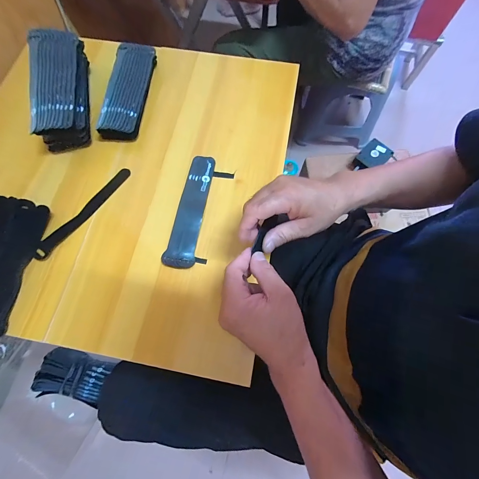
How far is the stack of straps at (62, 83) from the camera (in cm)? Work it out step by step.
Endpoints: (55, 29), (60, 152)
Physical size ≈ 21.9 cm
Apparent size = √((60 - 55)² + (152 - 29)²) = 123 px
Focal length ≈ 250 px
Depth = focal length × physical size / apparent size = 250 × 21.9 / 123 = 44.5 cm
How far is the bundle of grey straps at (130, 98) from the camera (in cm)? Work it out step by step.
Endpoints: (139, 44), (114, 140)
Physical size ≈ 18.8 cm
Apparent size = √((139 - 114)² + (140 - 44)²) = 99 px
Depth = focal length × physical size / apparent size = 250 × 18.8 / 99 = 47.5 cm
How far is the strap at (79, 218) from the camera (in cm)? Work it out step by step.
Endpoints: (34, 258), (128, 169)
Physical size ≈ 21.5 cm
Apparent size = √((128 - 34)² + (258 - 169)²) = 129 px
Depth = focal length × physical size / apparent size = 250 × 21.5 / 129 = 41.7 cm
